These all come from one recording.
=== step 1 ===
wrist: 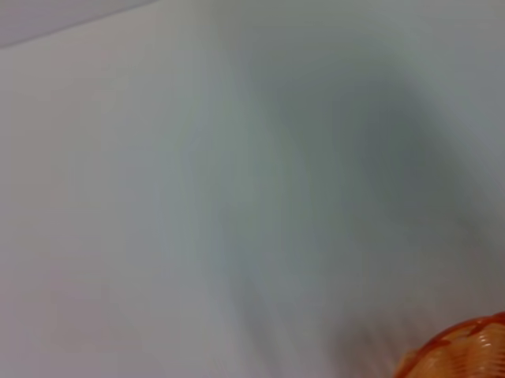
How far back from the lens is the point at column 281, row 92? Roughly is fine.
29 cm
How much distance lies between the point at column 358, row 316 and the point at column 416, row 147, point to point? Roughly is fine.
11 cm
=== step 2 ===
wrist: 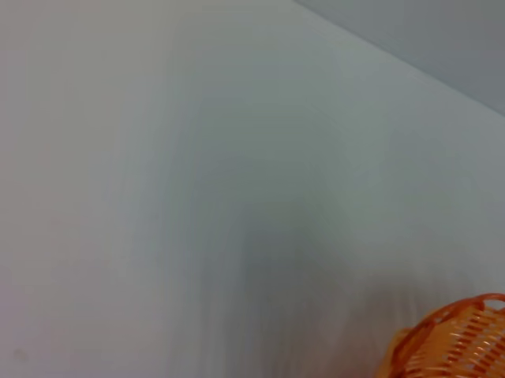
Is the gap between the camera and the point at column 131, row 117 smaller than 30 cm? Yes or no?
yes
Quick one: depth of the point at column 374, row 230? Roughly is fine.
27 cm
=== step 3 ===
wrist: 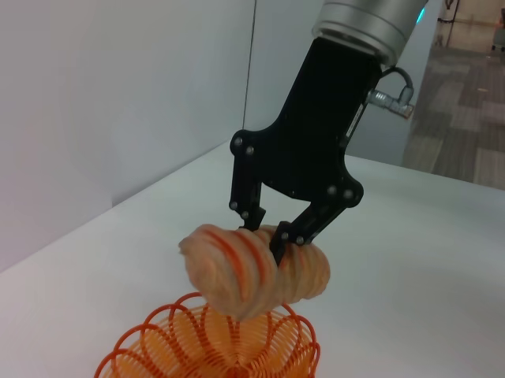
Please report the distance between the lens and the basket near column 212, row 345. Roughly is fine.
35 cm
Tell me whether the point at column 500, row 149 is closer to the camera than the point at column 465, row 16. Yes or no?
yes
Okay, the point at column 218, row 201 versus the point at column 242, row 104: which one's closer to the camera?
the point at column 218, row 201
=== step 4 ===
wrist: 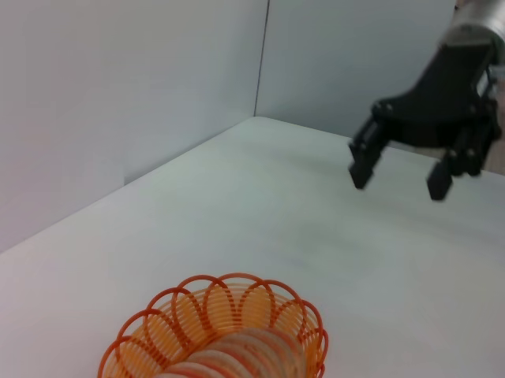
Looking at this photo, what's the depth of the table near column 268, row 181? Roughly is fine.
65 cm
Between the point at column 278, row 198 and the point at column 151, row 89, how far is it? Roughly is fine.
21 cm
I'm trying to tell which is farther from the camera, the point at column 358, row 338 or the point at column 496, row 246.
the point at column 496, row 246
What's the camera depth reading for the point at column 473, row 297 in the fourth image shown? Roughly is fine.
46 cm
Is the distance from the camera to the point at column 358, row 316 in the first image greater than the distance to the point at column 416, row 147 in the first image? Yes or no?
no
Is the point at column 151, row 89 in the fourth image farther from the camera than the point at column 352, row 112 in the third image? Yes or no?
yes
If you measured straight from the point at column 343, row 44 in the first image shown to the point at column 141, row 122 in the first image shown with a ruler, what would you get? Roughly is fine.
14 cm
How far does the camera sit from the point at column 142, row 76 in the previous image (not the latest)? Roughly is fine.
58 cm
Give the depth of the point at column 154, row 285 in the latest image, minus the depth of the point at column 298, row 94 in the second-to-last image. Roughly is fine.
18 cm
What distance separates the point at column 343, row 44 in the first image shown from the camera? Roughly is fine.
32 cm
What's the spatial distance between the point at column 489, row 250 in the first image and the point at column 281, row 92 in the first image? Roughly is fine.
15 cm
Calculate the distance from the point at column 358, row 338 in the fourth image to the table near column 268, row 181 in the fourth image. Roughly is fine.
29 cm
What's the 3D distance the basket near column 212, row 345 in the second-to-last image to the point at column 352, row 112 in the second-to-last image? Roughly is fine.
20 cm
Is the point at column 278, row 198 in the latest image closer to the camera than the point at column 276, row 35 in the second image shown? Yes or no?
no
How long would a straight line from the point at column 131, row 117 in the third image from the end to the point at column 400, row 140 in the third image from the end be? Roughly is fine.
19 cm
